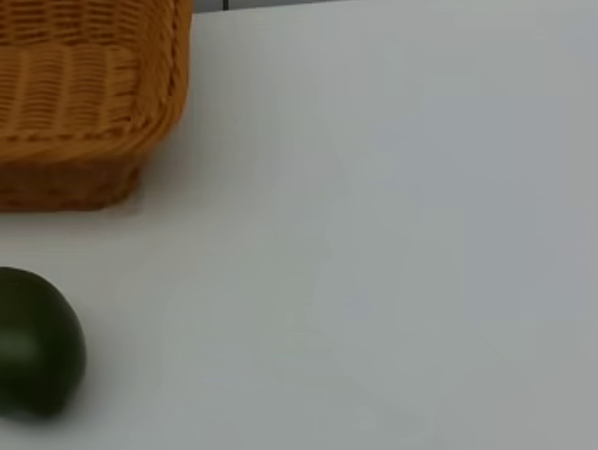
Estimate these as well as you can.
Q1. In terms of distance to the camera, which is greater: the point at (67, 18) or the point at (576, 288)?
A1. point at (67, 18)

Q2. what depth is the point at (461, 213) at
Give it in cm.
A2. 56

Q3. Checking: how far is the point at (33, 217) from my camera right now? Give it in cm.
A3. 55

